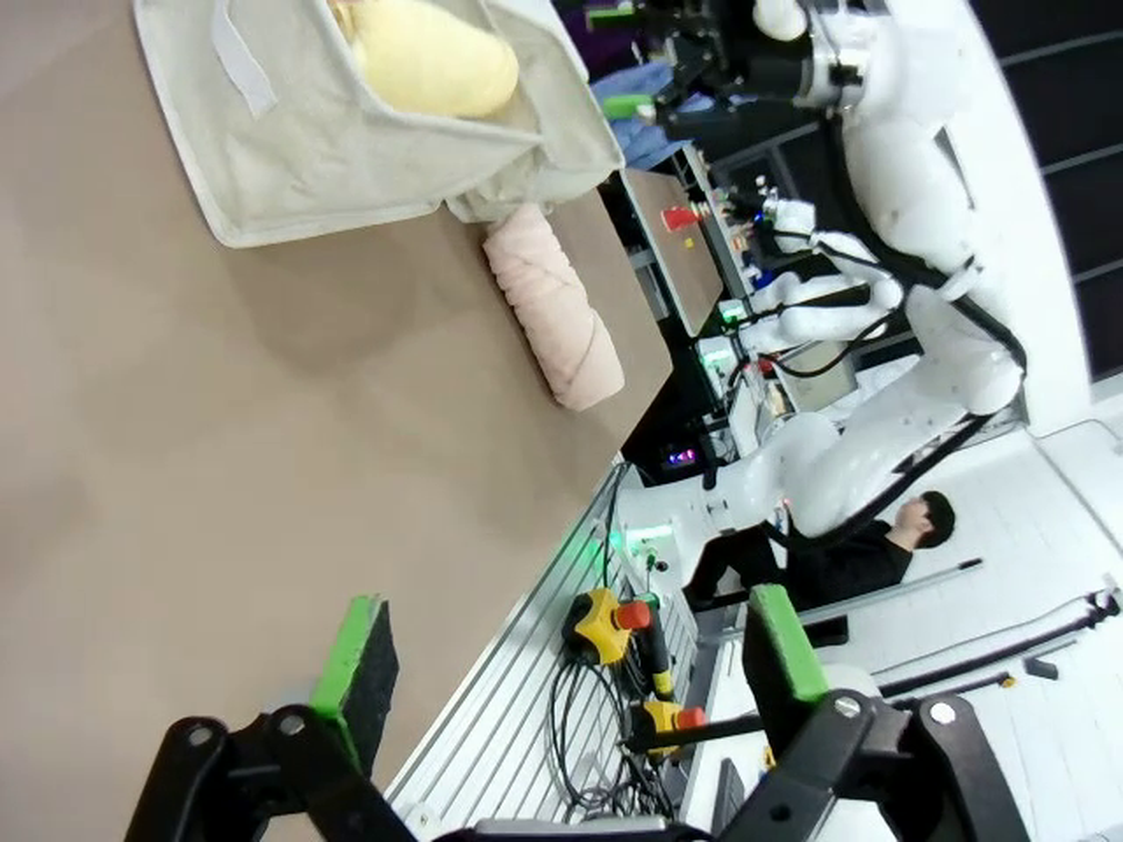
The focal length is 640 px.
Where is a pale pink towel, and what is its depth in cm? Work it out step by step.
Location: (553, 302)
Opposite edges: (508, 218), (599, 402)
Apparent size = √((599 - 508)² + (402 - 218)²) = 205 px
True size ≈ 20.9 cm
Distance = focal length · true size / apparent size = 640 · 20.9 / 205 = 65.2 cm
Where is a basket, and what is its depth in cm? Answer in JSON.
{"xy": [297, 141], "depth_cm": 30.0}
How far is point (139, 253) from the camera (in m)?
0.280
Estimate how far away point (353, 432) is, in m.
0.396
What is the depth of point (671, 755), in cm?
92.0
